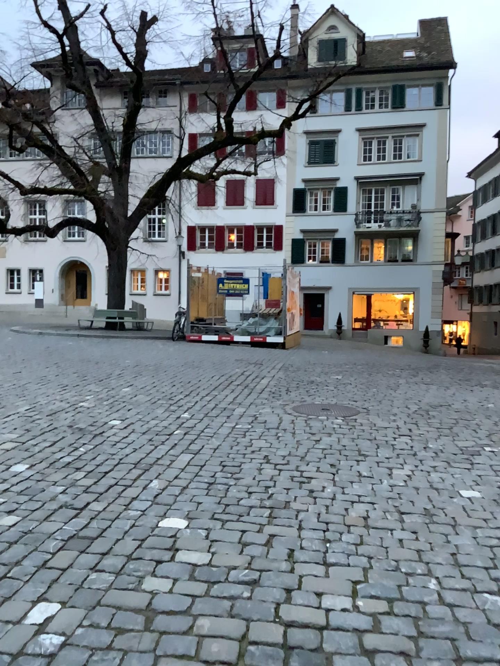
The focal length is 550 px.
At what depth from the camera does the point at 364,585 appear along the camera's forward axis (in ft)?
8.54

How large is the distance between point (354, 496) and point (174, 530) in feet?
4.19

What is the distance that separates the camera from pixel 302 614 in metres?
2.35

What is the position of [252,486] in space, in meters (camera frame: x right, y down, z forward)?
(0.03, 1.13, 3.88)

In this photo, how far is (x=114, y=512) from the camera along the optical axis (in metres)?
3.36

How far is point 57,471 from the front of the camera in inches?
159

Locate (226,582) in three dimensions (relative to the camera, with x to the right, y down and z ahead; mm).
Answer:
(-104, 1194, 2572)

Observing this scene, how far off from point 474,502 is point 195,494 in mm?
1856

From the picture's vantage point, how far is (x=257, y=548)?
2918mm

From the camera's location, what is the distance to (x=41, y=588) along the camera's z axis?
98.9 inches

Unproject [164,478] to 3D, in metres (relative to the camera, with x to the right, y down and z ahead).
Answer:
(-0.61, 1.10, 3.99)

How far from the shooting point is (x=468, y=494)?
381 centimetres

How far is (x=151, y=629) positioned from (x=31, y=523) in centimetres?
130

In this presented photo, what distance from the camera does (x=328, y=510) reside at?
3488 mm

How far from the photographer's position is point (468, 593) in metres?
2.56
